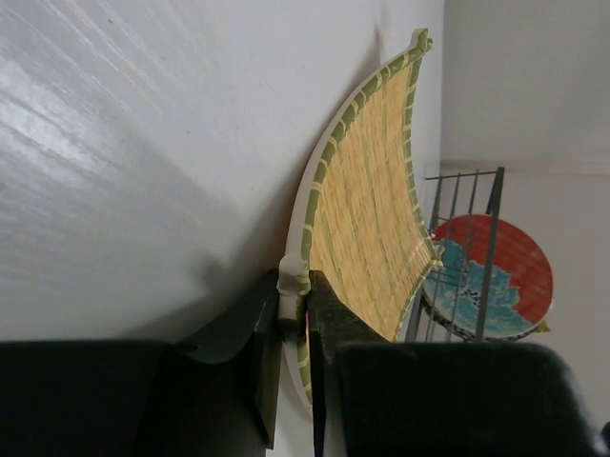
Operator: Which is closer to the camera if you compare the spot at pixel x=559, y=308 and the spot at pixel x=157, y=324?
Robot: the spot at pixel x=157, y=324
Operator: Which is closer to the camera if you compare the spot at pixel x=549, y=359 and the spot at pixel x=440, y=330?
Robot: the spot at pixel x=549, y=359
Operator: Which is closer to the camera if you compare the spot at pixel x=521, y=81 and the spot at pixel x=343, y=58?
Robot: the spot at pixel x=343, y=58
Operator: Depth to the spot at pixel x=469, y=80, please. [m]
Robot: 0.681 m
